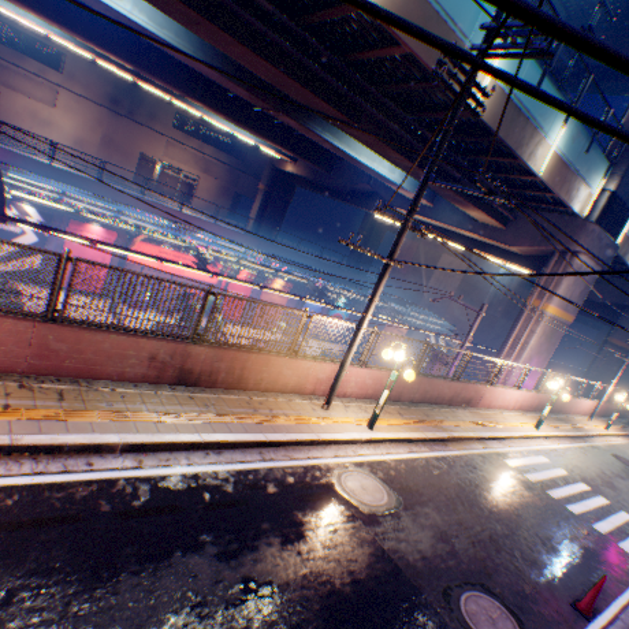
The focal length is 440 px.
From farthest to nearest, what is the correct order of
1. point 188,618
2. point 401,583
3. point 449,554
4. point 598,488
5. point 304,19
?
1. point 598,488
2. point 304,19
3. point 449,554
4. point 401,583
5. point 188,618

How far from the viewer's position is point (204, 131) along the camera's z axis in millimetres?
51425

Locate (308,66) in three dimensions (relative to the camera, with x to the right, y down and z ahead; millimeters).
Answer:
(-81, -7418, 14127)

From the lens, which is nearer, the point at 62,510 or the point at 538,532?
the point at 62,510

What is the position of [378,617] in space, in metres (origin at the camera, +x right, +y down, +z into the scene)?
(0.89, 4.21, 5.63)

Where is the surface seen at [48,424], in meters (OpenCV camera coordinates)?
(-3.98, 1.71, 6.91)

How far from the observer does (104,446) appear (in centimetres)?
698

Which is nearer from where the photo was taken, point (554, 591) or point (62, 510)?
point (62, 510)

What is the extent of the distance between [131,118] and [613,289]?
151 feet

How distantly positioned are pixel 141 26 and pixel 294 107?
20.8 ft

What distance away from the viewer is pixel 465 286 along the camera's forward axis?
35842mm

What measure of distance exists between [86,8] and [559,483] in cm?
1579

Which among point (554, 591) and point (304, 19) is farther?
point (304, 19)

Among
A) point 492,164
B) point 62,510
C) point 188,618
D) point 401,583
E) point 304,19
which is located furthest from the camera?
point 492,164

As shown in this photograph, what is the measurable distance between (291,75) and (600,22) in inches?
1240

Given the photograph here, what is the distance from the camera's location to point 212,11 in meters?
12.7

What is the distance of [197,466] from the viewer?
750 centimetres

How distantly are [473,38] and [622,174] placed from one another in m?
11.7

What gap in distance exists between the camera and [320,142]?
2322cm

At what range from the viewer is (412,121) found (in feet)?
55.3

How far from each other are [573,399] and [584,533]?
14933mm

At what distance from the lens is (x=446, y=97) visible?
14956 mm

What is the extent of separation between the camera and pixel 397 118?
1690 centimetres
